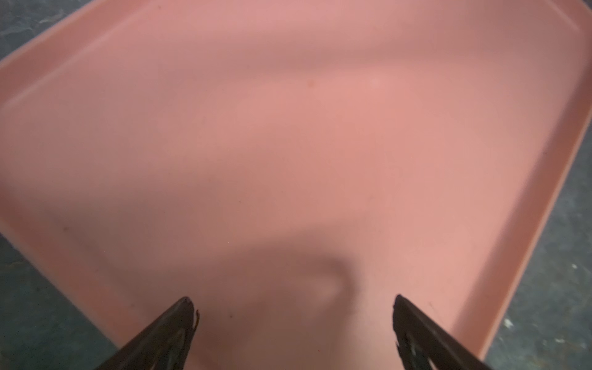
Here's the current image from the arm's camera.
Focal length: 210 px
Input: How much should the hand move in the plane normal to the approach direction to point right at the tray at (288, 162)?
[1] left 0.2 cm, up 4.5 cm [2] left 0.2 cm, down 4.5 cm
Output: 1
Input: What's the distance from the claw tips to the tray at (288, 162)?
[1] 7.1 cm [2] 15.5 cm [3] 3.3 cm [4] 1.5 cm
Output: 1
